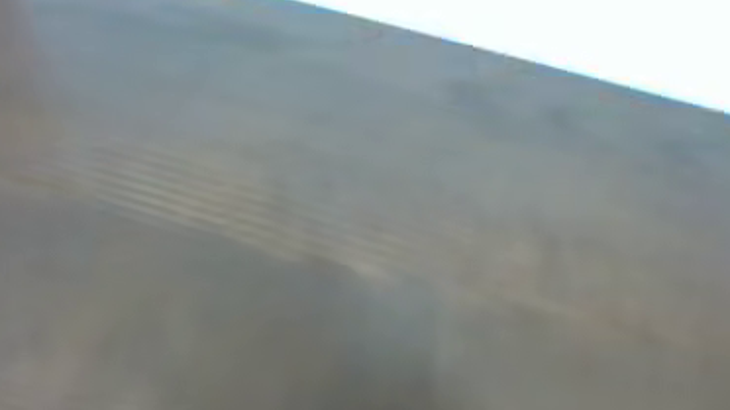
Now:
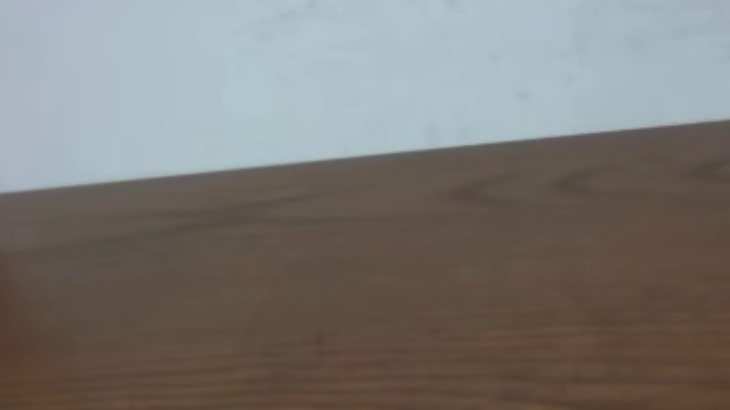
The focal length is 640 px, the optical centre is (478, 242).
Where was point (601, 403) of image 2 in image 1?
[530, 301]
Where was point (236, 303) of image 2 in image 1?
[255, 120]
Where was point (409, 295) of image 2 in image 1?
[404, 164]
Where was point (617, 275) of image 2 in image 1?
[574, 206]
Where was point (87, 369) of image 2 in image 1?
[118, 138]
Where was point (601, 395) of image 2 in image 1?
[532, 296]
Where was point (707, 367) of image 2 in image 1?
[615, 301]
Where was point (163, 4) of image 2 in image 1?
out of view
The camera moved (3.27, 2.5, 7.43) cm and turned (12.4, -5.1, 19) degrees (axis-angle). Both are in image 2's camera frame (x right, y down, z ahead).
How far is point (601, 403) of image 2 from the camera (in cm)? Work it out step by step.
Match in image 1: (530, 301)
Lens distortion: small
Corrected for the turn = (530, 301) rotated by (-12.4, 5.1, -19) degrees = (631, 413)
Shift in x = 631 - 601 = 30 px
Pixels from centre = 631 - 478 = 153 px
Depth = (focal length * move right - pixels from centre * move ahead) / shift = (640 * 3.27 - 153 * 7.43) / 30 = (2092.8 - 1136.79) / 30 = 956.01 / 30 = 31.9 cm
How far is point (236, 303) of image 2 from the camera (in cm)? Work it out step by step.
Match in image 1: (255, 120)
Lens distortion: small
Corrected for the turn = (255, 120) rotated by (-12.4, 5.1, -19) degrees = (313, 326)
Shift in x = 313 - 236 = 77 px
Pixels from centre = 313 - 478 = -165 px
Depth = (focal length * move right - pixels from centre * move ahead) / shift = (640 * 3.27 - (-165) * 7.43) / 77 = (2092.8 - (-1225.95)) / 77 = 3318.75 / 77 = 43.1 cm
